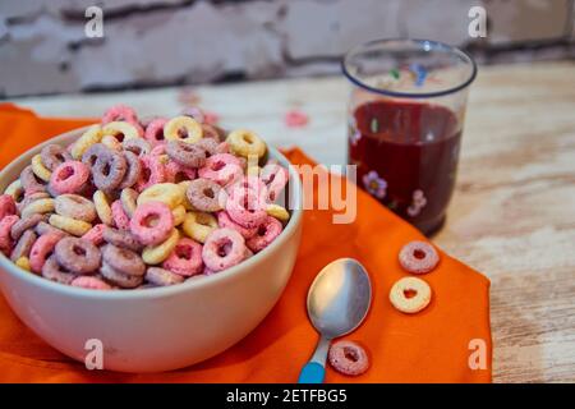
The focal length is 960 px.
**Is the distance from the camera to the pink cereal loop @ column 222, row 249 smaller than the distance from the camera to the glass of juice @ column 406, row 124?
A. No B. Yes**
B.

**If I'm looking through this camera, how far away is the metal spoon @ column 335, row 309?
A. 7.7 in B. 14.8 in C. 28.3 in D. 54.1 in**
B.

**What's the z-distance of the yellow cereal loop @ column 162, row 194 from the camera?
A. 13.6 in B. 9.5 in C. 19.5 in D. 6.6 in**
A.

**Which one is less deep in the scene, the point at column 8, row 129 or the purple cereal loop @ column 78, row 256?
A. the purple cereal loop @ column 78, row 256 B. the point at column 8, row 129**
A.

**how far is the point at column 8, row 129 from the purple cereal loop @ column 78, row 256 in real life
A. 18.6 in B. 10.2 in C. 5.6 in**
C.

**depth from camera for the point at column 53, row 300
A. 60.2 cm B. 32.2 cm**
B.

